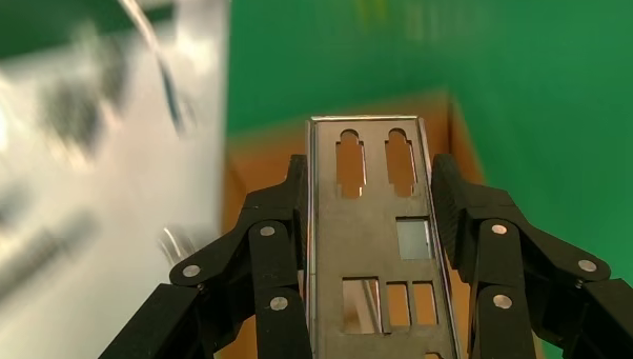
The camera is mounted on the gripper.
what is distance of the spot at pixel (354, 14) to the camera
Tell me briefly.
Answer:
48.9 centimetres.
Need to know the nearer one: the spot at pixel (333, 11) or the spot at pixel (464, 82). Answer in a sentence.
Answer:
It's the spot at pixel (464, 82).
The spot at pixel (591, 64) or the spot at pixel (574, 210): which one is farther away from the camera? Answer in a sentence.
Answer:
The spot at pixel (591, 64) is more distant.
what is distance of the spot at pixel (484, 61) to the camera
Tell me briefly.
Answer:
Maybe 42.1 centimetres.
